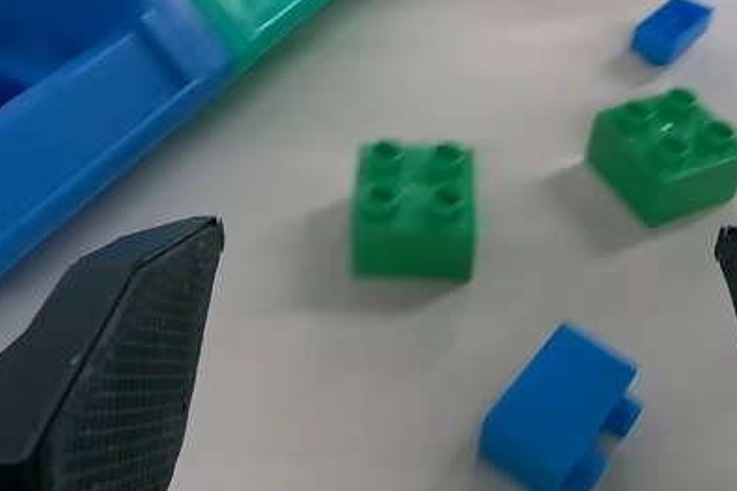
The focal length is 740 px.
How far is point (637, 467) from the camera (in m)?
0.158
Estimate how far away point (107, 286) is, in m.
0.073
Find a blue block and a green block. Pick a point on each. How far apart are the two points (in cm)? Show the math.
Blue block: pixel (542, 430), depth ≈ 14.9 cm
Green block: pixel (674, 161), depth ≈ 20.1 cm
Offset in the image plane ≈ 7.3 cm
Depth offset = 20.1 - 14.9 = 5.2 cm
Total distance = sqrt(offset in the image plane^2 + depth offset^2) = sqrt(7.3^2 + 5.2^2) = 9.0 cm
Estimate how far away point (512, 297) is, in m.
0.194
